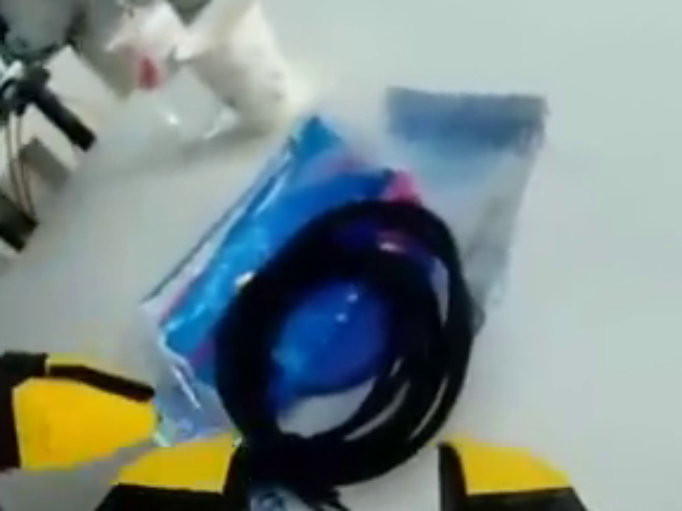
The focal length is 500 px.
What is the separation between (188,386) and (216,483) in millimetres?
117

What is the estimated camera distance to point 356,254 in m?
0.20

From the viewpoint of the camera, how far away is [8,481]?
272 millimetres

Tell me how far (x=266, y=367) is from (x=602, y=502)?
5.37 inches

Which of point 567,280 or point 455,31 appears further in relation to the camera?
point 455,31

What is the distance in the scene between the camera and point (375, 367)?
0.18 metres

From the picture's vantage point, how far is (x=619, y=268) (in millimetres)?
162

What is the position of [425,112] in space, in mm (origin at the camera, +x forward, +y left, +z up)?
(233, -41, 68)

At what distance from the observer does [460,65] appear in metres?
0.28

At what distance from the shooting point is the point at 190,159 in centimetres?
38.6

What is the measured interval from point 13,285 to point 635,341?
0.55 meters

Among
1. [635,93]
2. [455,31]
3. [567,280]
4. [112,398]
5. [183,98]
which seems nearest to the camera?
[112,398]

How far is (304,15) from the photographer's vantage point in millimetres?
456

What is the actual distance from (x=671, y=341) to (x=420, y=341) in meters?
0.09

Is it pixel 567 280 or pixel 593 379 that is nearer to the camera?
pixel 593 379

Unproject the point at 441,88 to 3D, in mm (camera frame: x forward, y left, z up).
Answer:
(274, -59, 95)

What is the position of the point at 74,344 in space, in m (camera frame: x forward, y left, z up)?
(0.319, 0.188, -0.067)

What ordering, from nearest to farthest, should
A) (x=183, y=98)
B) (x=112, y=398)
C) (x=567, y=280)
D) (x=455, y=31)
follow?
(x=112, y=398)
(x=567, y=280)
(x=455, y=31)
(x=183, y=98)

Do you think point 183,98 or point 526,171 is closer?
point 526,171

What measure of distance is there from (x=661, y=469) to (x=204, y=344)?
0.17 meters

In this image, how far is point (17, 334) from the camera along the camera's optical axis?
0.38m

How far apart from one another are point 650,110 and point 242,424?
0.22 m

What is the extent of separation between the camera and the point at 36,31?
3.64 meters
